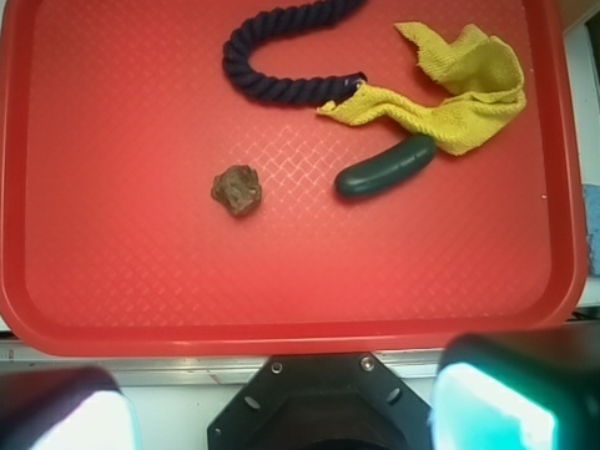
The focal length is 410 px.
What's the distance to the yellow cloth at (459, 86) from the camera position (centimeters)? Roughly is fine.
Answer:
about 29 centimeters
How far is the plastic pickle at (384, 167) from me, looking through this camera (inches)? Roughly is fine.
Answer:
about 11 inches
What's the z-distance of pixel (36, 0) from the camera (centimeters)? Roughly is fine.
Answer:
about 30 centimeters
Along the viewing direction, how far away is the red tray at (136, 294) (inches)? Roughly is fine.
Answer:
about 11 inches
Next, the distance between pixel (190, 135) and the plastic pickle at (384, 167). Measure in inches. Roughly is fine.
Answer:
about 5 inches
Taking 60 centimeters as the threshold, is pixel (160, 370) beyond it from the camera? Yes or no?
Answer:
no
